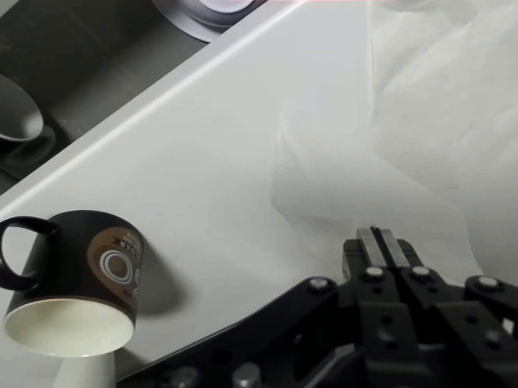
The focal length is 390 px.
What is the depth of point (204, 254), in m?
0.399
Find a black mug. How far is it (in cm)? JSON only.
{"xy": [74, 269], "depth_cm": 28.8}
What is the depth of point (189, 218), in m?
0.360
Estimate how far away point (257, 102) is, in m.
0.288
